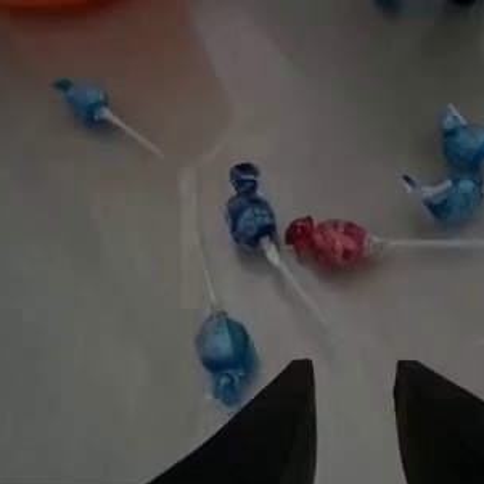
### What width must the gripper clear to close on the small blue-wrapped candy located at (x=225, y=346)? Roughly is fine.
2 centimetres.

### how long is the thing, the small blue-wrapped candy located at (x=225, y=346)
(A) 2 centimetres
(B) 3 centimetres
B

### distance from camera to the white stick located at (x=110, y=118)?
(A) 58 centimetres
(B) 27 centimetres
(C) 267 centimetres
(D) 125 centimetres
B

